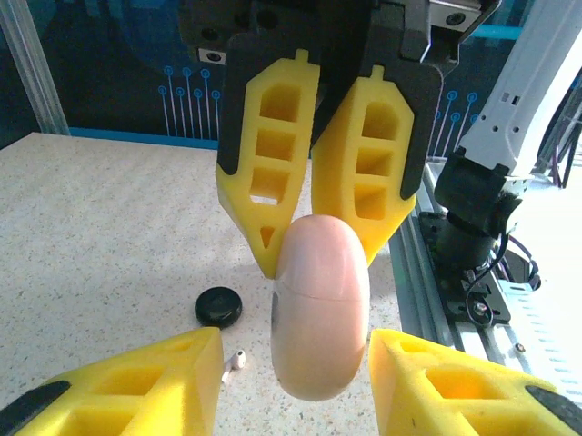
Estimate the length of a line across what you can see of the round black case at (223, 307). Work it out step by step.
Real size ≈ 4.8 cm
Opposite edges: (196, 302), (241, 311)
Size in pixels = √((241 - 196)² + (311 - 302)²) = 46 px
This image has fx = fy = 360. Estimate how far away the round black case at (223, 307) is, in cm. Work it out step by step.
Depth = focal length × real size / size in pixels = 360 × 4.8 / 46 = 37.6 cm
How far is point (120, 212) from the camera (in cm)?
51.8
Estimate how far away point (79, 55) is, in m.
0.684
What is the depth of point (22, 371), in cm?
31.6
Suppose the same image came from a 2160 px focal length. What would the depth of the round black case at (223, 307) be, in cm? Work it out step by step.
Depth = focal length × real size / size in pixels = 2160 × 4.8 / 46 = 225.4 cm
